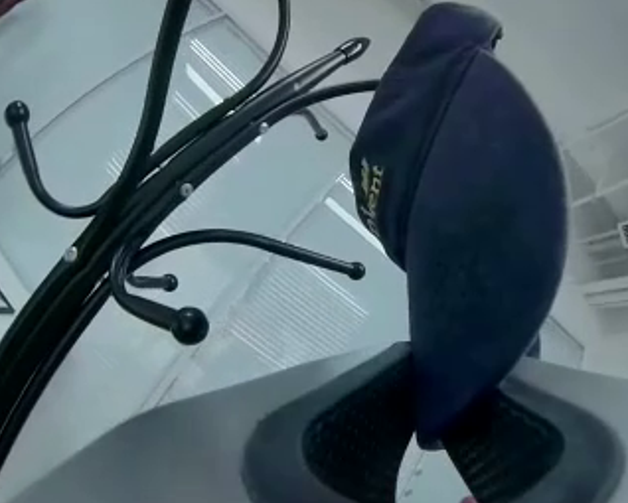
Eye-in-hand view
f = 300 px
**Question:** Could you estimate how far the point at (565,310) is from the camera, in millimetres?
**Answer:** Roughly 1513 mm.

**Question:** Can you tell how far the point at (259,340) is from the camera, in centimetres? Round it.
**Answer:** Somewhere near 115 cm.

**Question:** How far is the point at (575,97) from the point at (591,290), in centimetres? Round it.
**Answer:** Straight line: 142 cm.

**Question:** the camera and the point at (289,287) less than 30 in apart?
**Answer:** No

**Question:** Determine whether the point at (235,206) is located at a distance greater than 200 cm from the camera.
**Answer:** No

